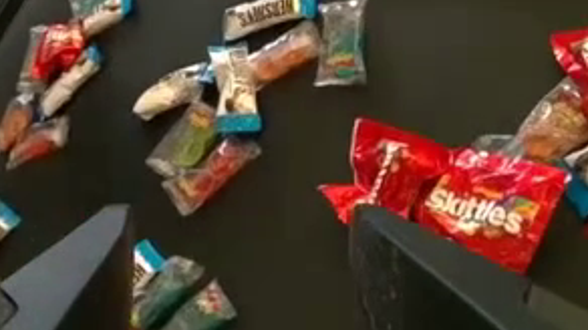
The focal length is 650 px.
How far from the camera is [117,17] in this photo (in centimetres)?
64.1

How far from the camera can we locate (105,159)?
567 mm

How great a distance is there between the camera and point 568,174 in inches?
14.49

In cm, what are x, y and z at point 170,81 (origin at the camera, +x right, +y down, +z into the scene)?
(-10.8, -7.2, 55.1)

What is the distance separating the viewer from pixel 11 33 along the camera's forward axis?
74.0 centimetres

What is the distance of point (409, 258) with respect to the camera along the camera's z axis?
0.286 ft

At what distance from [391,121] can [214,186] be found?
0.138 meters

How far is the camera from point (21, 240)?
0.572 meters

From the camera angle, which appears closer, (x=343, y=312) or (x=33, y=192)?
(x=343, y=312)

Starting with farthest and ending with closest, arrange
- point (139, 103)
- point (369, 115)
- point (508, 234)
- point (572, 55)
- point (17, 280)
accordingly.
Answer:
point (139, 103) → point (369, 115) → point (572, 55) → point (508, 234) → point (17, 280)

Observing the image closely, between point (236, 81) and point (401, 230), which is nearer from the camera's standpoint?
point (401, 230)

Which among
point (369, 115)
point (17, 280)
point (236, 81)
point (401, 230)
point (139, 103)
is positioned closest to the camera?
point (17, 280)

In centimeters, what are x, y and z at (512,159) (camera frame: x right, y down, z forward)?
(12.0, -0.4, 38.8)

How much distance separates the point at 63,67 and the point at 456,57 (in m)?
0.406

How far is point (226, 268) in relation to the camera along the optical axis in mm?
460

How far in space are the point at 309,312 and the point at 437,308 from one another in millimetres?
345

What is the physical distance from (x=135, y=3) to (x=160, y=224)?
0.863 feet

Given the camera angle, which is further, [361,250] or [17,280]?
[361,250]

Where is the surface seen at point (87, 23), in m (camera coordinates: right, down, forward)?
(-0.216, -0.149, 0.652)

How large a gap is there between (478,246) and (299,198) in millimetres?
128

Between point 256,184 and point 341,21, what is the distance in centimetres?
13.8

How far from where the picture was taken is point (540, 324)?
0.071m

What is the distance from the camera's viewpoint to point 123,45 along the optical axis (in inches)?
24.67
